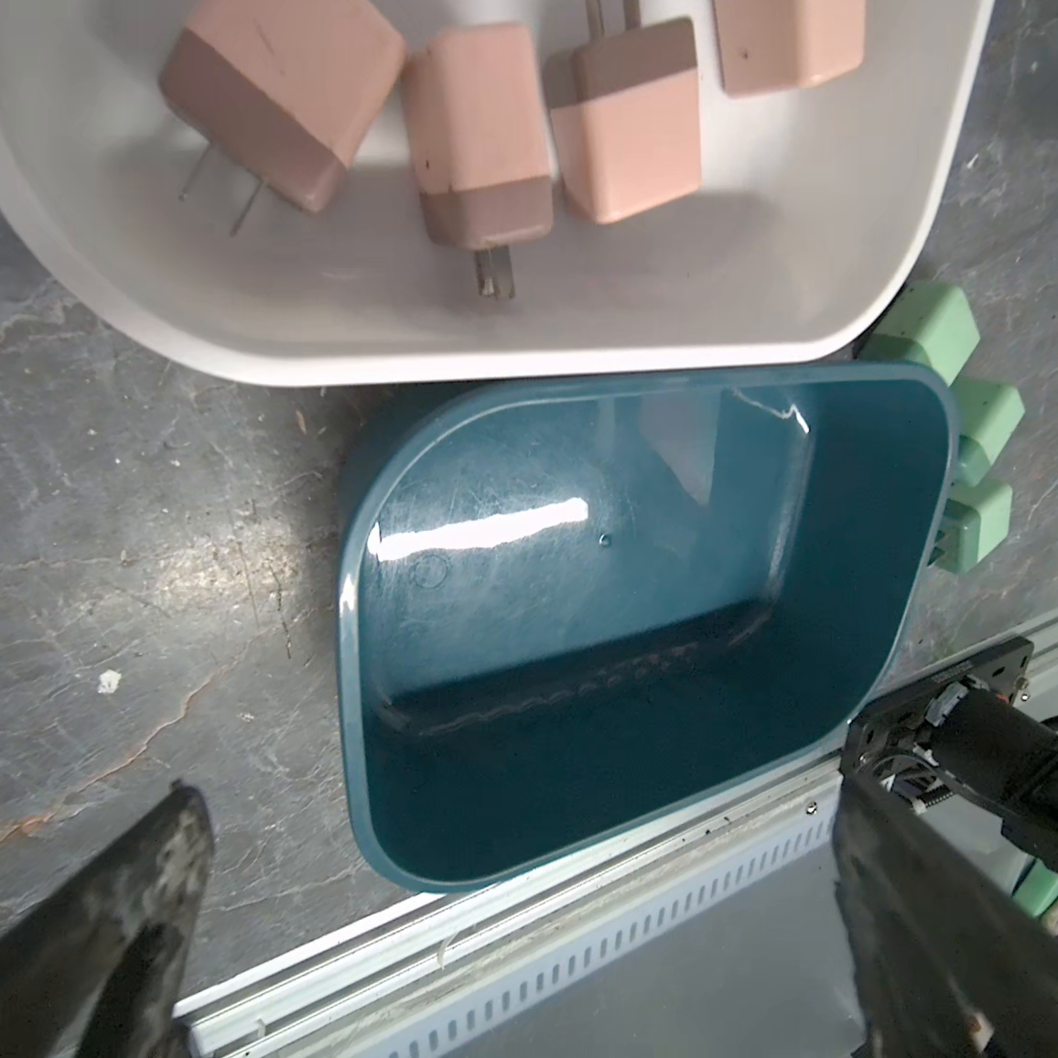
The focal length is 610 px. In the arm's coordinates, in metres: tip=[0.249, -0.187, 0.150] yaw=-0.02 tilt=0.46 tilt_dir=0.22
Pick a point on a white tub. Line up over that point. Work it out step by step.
White tub: at (760, 270)
Spot straight below the gripper: (336, 516)
Gap right in the image ≈ 0.164 m
Gap up in the image ≈ 0.072 m
Image right, in the arm's axes = (cos(yaw), sin(yaw)) = (cos(-0.02), sin(-0.02)) = (1.000, -0.020)
Image up, in the arm's axes = (-sin(yaw), cos(yaw)) = (0.020, 1.000)
Move = gap right * image right + gap up * image up = 0.164 * (1.000, -0.020) + 0.072 * (0.020, 1.000) = (0.165, 0.069) m
Goal = tip + move = (0.249, -0.187) + (0.165, 0.069) = (0.414, -0.118) m
Length of the move = sqrt(0.165^2 + 0.069^2) = 0.179 m
Lined up before moving (within 0.02 m)? 0.179 >= 0.02, so no
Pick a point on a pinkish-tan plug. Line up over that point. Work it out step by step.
Pinkish-tan plug: at (791, 7)
Spot straight below the gripper: (336, 516)
Gap right in the image ≈ 0.143 m
Gap up in the image ≈ 0.144 m
Image right, in the arm's axes = (cos(yaw), sin(yaw)) = (cos(-0.02), sin(-0.02)) = (1.000, -0.020)
Image up, in the arm's axes = (-sin(yaw), cos(yaw)) = (0.020, 1.000)
Move = gap right * image right + gap up * image up = 0.143 * (1.000, -0.020) + 0.144 * (0.020, 1.000) = (0.146, 0.141) m
Goal = tip + move = (0.249, -0.187) + (0.146, 0.141) = (0.395, -0.046) m
Length of the move = sqrt(0.146^2 + 0.141^2) = 0.203 m
Lined up before moving (within 0.02 m)? 0.203 >= 0.02, so no
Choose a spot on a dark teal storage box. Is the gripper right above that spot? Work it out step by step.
Dark teal storage box: at (631, 556)
Spot straight below the gripper: (336, 516)
Gap right in the image ≈ 0.125 m
Gap up in the image ≈ -0.041 m
Image right, in the arm's axes = (cos(yaw), sin(yaw)) = (cos(-0.02), sin(-0.02)) = (1.000, -0.020)
Image up, in the arm's axes = (-sin(yaw), cos(yaw)) = (0.020, 1.000)
Move = gap right * image right + gap up * image up = 0.125 * (1.000, -0.020) + (-0.041) * (0.020, 1.000) = (0.124, -0.044) m
Goal = tip + move = (0.249, -0.187) + (0.124, -0.044) = (0.373, -0.231) m
Length of the move = sqrt(0.124^2 + (-0.044)^2) = 0.132 m
Lined up (within 0.02 m)? 0.132 >= 0.02, so no
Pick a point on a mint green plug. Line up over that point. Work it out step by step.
Mint green plug: at (992, 407)
Spot straight below the gripper: (336, 516)
Gap right in the image ≈ 0.300 m
Gap up in the image ≈ 0.012 m
Image right, in the arm's axes = (cos(yaw), sin(yaw)) = (cos(-0.02), sin(-0.02)) = (1.000, -0.020)
Image up, in the arm's axes = (-sin(yaw), cos(yaw)) = (0.020, 1.000)
Move = gap right * image right + gap up * image up = 0.300 * (1.000, -0.020) + 0.012 * (0.020, 1.000) = (0.300, 0.006) m
Goal = tip + move = (0.249, -0.187) + (0.300, 0.006) = (0.549, -0.181) m
Length of the move = sqrt(0.300^2 + 0.006^2) = 0.300 m
Lined up before moving (within 0.02 m)? 0.300 >= 0.02, so no
